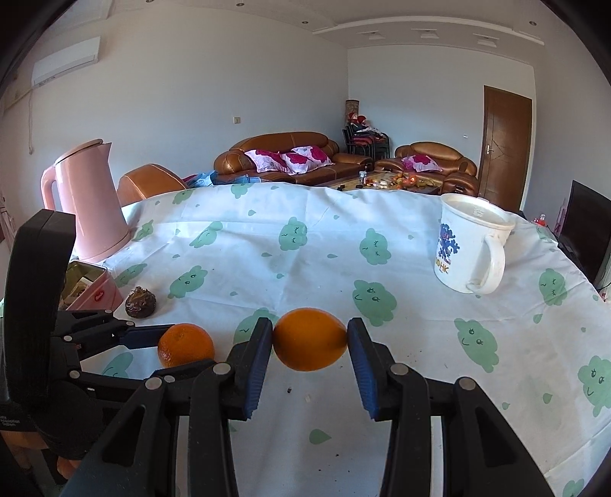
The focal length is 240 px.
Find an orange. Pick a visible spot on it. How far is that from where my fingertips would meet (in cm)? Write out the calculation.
Where the fingertips would meet: at (310, 328), depth ~ 12.9 cm
Orange: at (310, 340), depth ~ 11.1 cm
Ahead = object depth - fingertip depth = 11.1 - 12.9 = -1.8 cm
Right of the fingertips ~ 0.0 cm
Down from the fingertips ~ 0.1 cm
Total distance = sqrt(ahead**2 + right**2 + down**2) = sqrt((-1.8)**2 + 0.0**2 + 0.1**2) = 1.8 cm
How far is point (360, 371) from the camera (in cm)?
8.9
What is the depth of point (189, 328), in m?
0.159
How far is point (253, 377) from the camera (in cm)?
7.8
